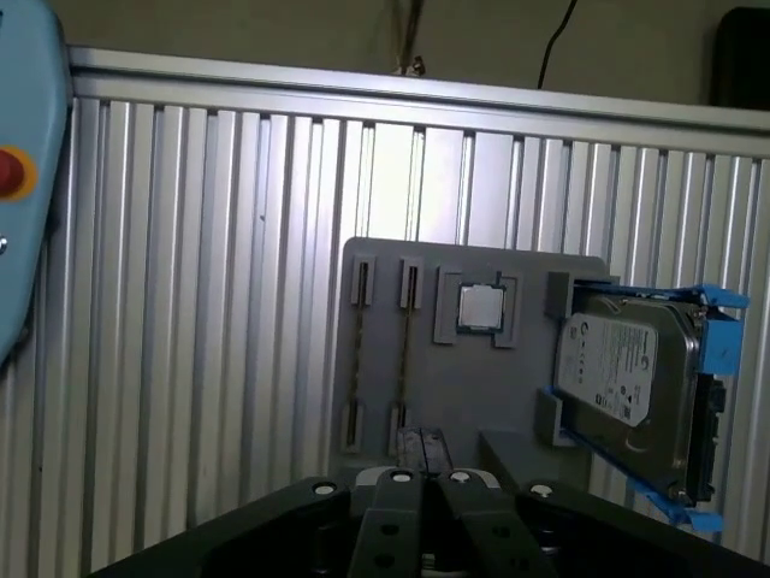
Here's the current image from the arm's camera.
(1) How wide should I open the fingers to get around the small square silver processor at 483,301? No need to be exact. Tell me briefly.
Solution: Looks like 0.03 metres.
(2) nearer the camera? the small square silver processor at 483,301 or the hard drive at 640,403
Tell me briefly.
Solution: The hard drive is nearer.
